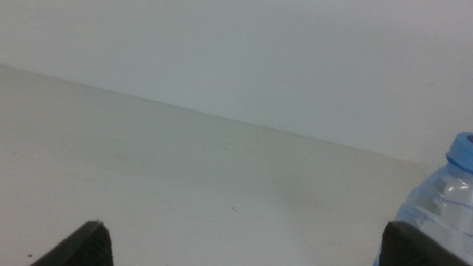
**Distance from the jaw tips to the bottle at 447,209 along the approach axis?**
Roughly 139mm ahead of the tips.

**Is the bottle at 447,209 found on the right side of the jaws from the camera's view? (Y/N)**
Y

